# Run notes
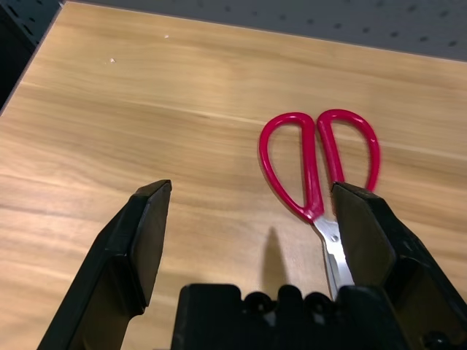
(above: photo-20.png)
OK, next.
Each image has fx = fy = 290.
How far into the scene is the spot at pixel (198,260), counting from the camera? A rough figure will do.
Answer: ~185 mm
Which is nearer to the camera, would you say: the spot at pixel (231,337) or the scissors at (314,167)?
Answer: The spot at pixel (231,337)
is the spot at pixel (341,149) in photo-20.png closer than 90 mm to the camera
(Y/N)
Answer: N
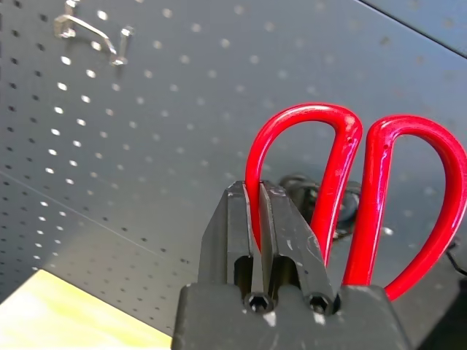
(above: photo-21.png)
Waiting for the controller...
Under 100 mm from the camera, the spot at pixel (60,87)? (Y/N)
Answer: N
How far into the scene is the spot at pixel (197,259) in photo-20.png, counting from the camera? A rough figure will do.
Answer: ~185 mm
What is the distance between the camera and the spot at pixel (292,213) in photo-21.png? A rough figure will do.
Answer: ~97 mm
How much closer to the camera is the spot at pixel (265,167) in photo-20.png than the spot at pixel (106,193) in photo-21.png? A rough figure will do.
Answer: 93 mm
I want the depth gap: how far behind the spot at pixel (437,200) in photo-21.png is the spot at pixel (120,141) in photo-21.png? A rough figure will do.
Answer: ~38 mm
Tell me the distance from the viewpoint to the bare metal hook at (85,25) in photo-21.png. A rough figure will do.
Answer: ~226 mm
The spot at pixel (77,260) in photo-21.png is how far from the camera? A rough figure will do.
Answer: ~350 mm
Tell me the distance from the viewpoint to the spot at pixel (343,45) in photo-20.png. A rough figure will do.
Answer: ~252 mm
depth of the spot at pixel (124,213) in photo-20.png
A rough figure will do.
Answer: ~92 mm
